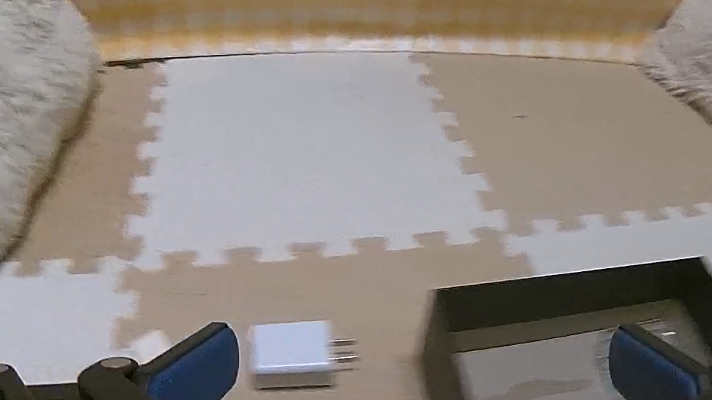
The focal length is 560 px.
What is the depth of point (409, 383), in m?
0.34
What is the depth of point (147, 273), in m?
0.36
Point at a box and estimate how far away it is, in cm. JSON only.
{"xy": [523, 397], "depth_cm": 33.6}
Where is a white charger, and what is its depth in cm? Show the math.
Pixel: (301, 352)
Edges: (301, 321), (304, 386)
Apparent size = sqrt((304 - 301)^2 + (386 - 321)^2) = 65 px
True size: about 3.9 cm
Distance from the camera = focal length * true size / apparent size = 560 * 3.9 / 65 = 33.6 cm
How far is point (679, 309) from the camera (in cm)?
37.7
